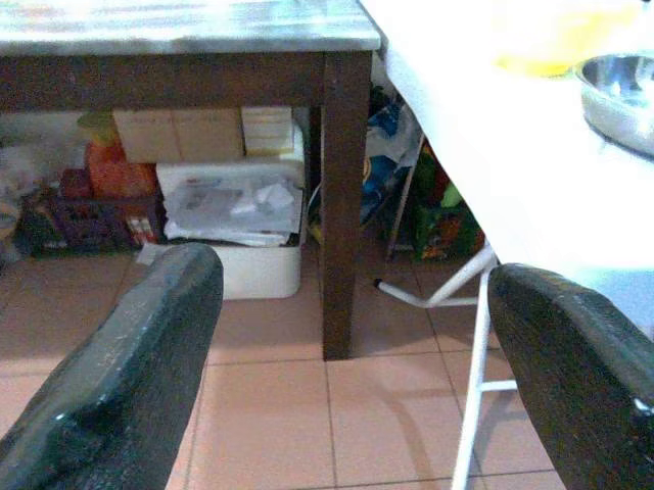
Would swinging the camera right bring the dark crate at pixel [89, 216] closer to the middle of the image?
No.
For someone facing the lens head-on, which arm, left or right, would have to reach across their body to touch the dark crate at pixel [89, 216]?
Left.
